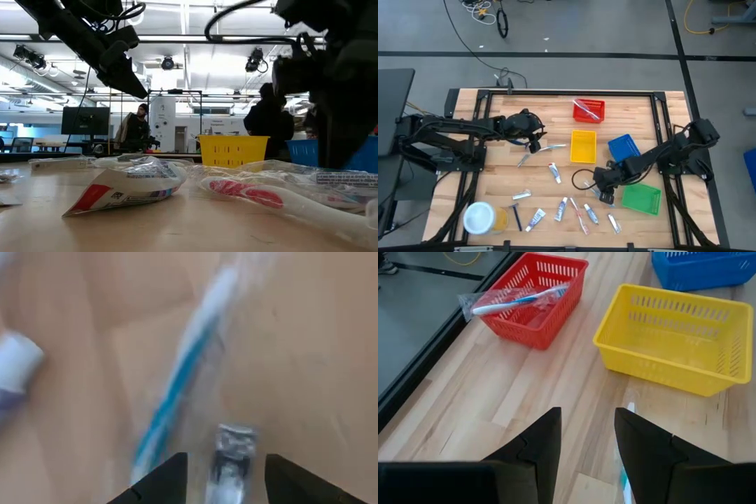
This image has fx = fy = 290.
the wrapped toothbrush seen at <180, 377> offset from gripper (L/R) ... left 2.1 cm
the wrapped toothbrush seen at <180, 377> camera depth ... 12.2 cm
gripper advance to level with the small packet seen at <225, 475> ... 1.1 cm
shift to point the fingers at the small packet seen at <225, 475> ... left 0.2 cm / down 1.2 cm
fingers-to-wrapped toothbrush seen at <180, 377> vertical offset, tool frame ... up 2.7 cm
